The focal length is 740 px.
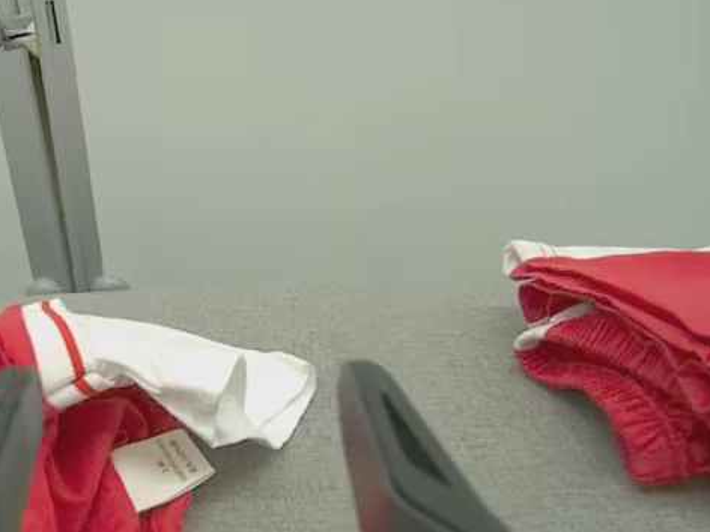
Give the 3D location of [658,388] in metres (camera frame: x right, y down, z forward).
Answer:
(0.106, 0.045, 0.300)

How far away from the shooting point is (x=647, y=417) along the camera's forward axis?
0.960 feet

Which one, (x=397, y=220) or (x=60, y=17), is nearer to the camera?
(x=60, y=17)

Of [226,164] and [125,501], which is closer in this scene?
[125,501]

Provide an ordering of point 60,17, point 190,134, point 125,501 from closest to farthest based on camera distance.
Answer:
1. point 125,501
2. point 60,17
3. point 190,134

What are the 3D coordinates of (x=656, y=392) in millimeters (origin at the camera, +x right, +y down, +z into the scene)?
(105, 47, 299)

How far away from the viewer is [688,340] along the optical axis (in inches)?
10.80

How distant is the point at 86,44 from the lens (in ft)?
2.083

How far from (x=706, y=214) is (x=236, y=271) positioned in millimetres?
443

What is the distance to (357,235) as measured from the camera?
751mm

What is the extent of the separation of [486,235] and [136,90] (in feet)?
1.180

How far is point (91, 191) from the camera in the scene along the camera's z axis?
692mm

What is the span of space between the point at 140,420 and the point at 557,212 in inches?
22.92

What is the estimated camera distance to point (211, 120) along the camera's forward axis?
2.234ft

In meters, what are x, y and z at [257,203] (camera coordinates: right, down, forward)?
(-0.092, -0.060, 0.722)

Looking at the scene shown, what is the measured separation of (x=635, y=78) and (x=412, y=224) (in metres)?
0.220

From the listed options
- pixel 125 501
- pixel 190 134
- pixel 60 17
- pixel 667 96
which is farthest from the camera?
pixel 667 96

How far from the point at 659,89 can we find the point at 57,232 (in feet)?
1.837

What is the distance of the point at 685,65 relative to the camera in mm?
736

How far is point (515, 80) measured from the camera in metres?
0.715

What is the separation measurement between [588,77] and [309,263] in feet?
0.951

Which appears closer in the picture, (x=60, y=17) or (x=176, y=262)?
(x=60, y=17)

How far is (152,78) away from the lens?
0.657 metres
